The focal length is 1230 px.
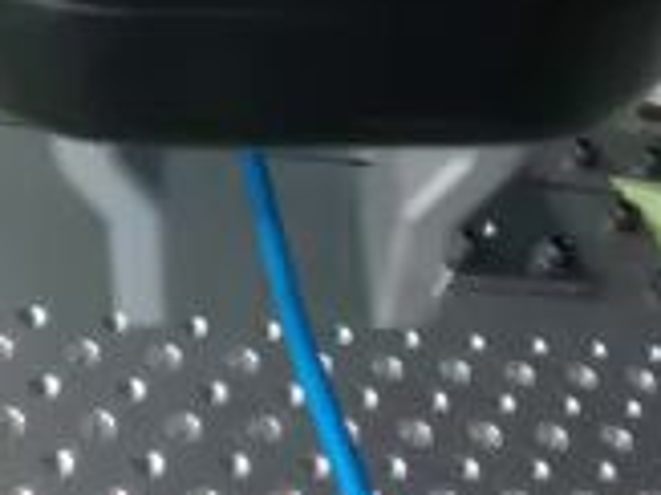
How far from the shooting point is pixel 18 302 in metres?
0.274

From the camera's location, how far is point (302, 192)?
0.347 m

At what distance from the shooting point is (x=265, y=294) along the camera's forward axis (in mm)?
311

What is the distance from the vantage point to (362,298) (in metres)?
0.326

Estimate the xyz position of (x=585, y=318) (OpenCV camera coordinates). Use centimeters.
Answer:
(7.1, 2.0, 35.8)

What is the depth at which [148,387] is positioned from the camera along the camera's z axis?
272mm

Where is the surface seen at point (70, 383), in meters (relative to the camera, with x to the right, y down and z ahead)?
(-0.056, 0.030, 0.263)

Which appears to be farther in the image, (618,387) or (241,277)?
(618,387)

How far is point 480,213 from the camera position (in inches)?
14.56

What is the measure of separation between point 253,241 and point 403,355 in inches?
1.91

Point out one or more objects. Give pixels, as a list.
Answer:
- thin blue cable [326, 423]

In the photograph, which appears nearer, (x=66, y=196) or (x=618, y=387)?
(x=66, y=196)

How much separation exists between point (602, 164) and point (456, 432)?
15.5cm

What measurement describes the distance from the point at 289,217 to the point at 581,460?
3.83 inches

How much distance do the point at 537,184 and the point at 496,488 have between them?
0.130 m

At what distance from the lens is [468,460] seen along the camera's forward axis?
11.77 inches

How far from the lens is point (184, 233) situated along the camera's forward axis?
12.40 inches
